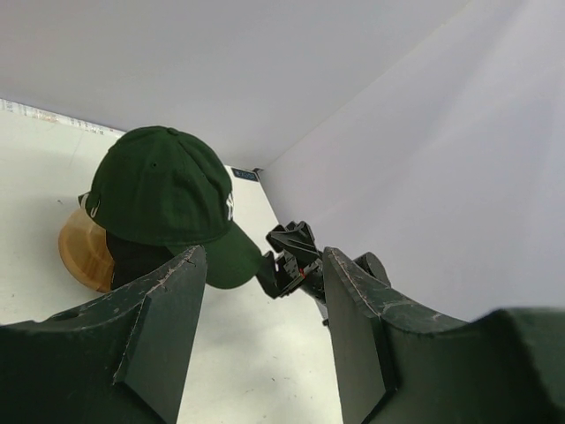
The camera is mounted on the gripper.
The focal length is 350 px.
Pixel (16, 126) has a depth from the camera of 0.555 m.
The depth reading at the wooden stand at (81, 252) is 0.495 m.
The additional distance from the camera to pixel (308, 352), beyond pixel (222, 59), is 0.113 m.
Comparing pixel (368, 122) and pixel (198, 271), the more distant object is pixel (368, 122).
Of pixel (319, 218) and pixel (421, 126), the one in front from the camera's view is pixel (421, 126).
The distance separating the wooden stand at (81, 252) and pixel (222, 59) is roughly 0.439 m.
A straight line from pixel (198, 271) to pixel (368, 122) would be 0.879 m long.
